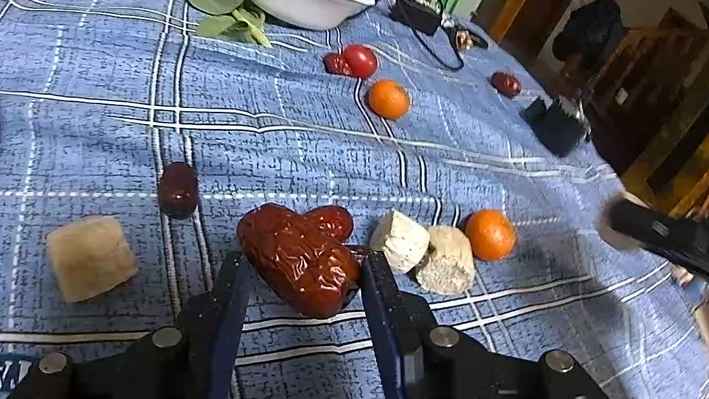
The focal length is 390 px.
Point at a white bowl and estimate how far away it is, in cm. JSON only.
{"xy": [319, 0], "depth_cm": 32.7}
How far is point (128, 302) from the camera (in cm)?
13.5
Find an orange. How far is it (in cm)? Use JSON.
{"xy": [489, 229], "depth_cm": 21.7}
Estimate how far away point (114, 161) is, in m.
0.179
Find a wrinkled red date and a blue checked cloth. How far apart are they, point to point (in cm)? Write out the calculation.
Wrinkled red date: pixel (301, 263), depth ≈ 11.7 cm
Blue checked cloth: pixel (104, 86), depth ≈ 21.6 cm
Difference in the image plane ≈ 14.6 cm
Depth difference = 21.6 - 11.7 = 9.9 cm
Straight-line distance = sqrt(difference in the image plane^2 + depth difference^2) = sqrt(14.6^2 + 9.9^2) = 17.6 cm
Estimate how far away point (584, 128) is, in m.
0.377
